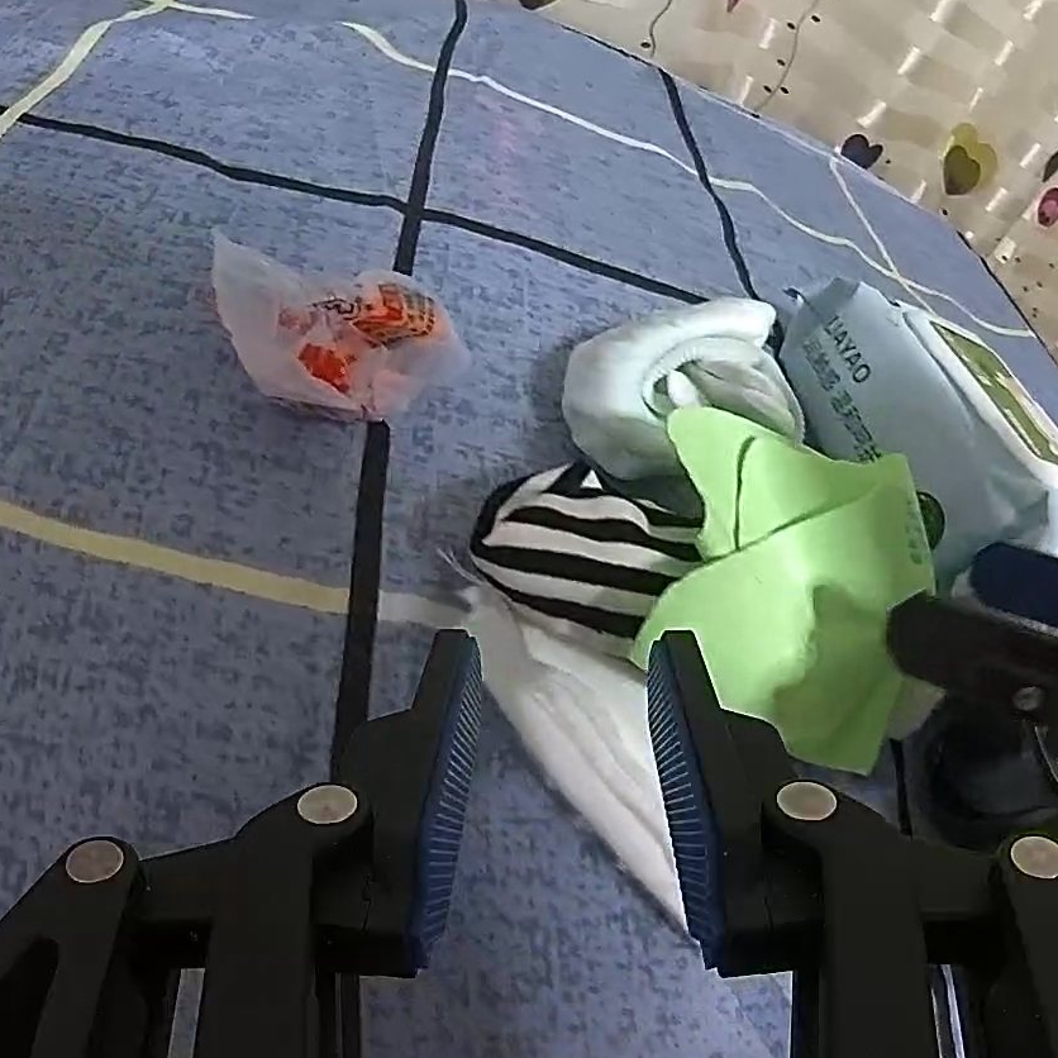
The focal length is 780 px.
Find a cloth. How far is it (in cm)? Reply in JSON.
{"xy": [657, 365], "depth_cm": 21.6}
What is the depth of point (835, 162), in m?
0.587
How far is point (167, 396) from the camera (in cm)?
18.3
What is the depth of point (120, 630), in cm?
14.2
